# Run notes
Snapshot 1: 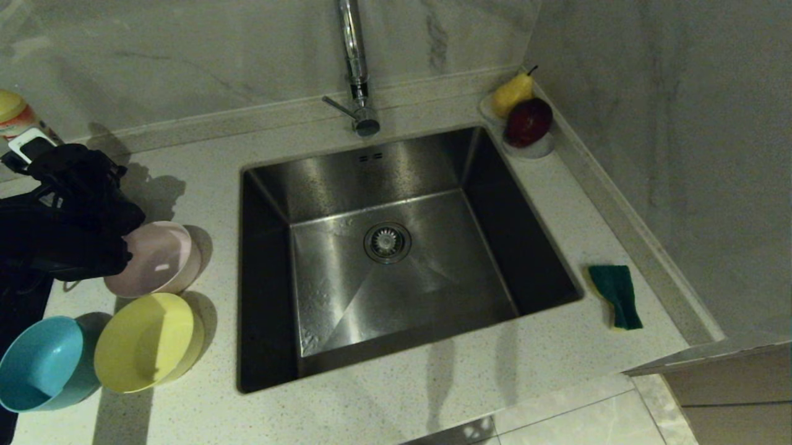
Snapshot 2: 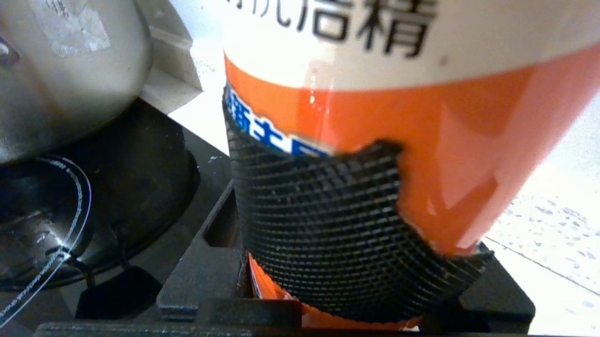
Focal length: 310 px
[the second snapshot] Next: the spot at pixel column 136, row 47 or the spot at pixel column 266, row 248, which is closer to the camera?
spot at pixel column 266, row 248
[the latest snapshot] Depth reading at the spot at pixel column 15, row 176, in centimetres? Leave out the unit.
23.0
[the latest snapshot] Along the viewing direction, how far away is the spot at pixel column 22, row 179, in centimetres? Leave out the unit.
23.3
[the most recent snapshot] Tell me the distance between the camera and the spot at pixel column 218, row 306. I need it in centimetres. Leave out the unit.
6.7
